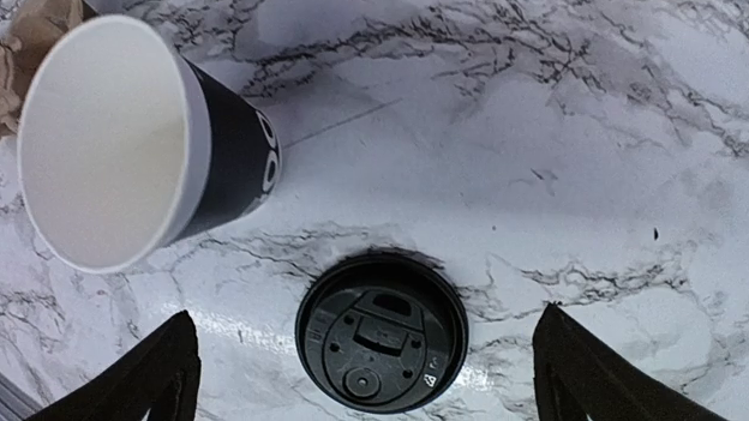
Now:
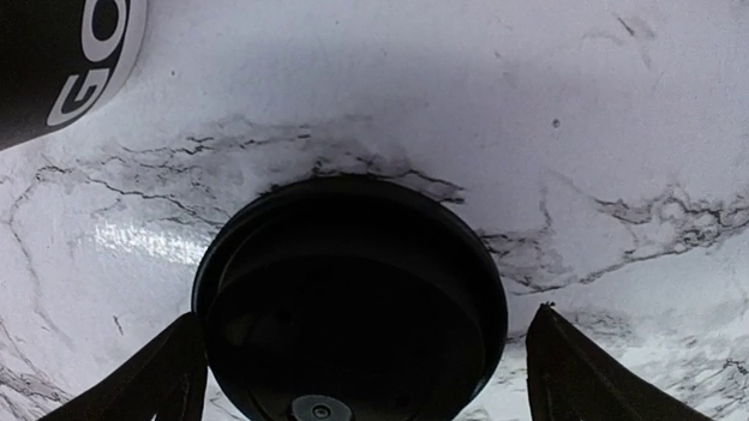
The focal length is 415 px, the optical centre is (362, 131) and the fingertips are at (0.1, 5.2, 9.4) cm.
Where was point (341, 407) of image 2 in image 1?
[374, 378]
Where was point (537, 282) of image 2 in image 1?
[487, 315]
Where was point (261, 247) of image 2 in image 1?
[340, 284]
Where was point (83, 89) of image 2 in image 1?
[256, 203]
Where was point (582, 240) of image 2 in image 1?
[514, 292]
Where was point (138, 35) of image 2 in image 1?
[279, 176]
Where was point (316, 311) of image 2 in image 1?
[364, 314]
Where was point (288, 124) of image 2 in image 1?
[356, 226]
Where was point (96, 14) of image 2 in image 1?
[269, 170]
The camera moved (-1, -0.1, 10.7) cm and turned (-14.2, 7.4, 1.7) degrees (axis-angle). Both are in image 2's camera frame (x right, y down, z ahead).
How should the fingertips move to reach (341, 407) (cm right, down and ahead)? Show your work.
In image 1: (374, 378)
Lens distortion: significant, but it mostly cancels in the depth
Corrected for the turn = (374, 378) rotated by (14.2, -7.4, -1.7) degrees = (327, 255)
Shift in y = 255 - 407 = -152 px
Pixels from centre = 255 - 131 = 124 px
Depth = (focal length * move down - pixels from centre * move ahead) / shift = (415 * (-0.1) - 124 * 10.7) / (-152) = (-41.5 - 1326.8) / (-152) = -1368.3 / (-152) = 9.0 cm
Right of the camera ~ -0.5 cm
Down from the camera ~ 7.1 cm
Offset = (right, down, depth) - fingertips = (-0.5, 7.1, 9.0) - (0.1, 5.2, 9.4) = (-0.6, 1.9, -0.4) cm
If I closed now, would that point be between the fingertips? maybe
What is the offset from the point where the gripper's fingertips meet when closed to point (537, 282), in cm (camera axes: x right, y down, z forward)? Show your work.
In image 1: (487, 315)
Lens distortion: significant, but it mostly cancels in the depth
Corrected for the turn = (487, 315) rotated by (14.2, -7.4, -1.7) degrees = (427, 196)
Shift in x = 427 - 537 = -110 px
Pixels from centre = 427 - 362 = 65 px
Depth = (focal length * move right - pixels from centre * move ahead) / shift = (415 * (-1) - 65 * 10.7) / (-110) = (-415 - 695.5) / (-110) = -1110.5 / (-110) = 10.1 cm
Right of the camera ~ 4.8 cm
Down from the camera ~ 4.1 cm
Offset = (right, down, depth) - fingertips = (4.8, 4.1, 10.1) - (0.1, 5.2, 9.4) = (4.7, -1.1, 0.7) cm
If I closed now, would that point be between the fingertips? maybe
